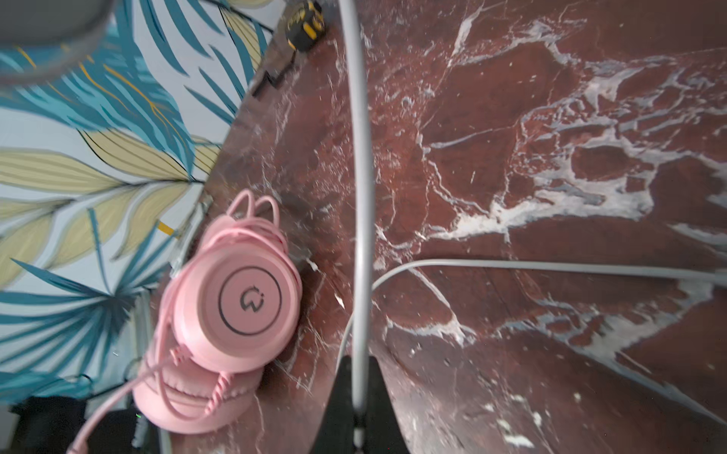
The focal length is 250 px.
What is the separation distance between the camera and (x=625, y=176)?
0.133 m

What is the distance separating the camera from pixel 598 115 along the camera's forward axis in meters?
0.147

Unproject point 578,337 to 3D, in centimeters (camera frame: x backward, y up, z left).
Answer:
(-12.7, -5.4, -11.0)

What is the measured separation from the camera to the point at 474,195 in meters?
0.179

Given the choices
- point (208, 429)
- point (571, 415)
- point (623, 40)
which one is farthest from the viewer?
point (208, 429)

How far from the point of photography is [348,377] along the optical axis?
0.080m

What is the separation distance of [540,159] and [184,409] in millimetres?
295

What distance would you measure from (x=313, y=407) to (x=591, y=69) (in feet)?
0.983

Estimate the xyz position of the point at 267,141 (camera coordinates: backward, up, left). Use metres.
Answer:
(-0.412, 0.121, 0.144)

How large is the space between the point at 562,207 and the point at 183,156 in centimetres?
67.1

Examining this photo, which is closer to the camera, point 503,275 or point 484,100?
point 503,275

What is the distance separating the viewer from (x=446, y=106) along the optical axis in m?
0.214

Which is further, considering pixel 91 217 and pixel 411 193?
pixel 91 217

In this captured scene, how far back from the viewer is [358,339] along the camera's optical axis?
0.075 metres

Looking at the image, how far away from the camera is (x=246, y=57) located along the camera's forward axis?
1.925 ft

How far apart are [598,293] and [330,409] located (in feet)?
0.461

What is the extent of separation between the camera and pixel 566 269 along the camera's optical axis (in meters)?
0.137

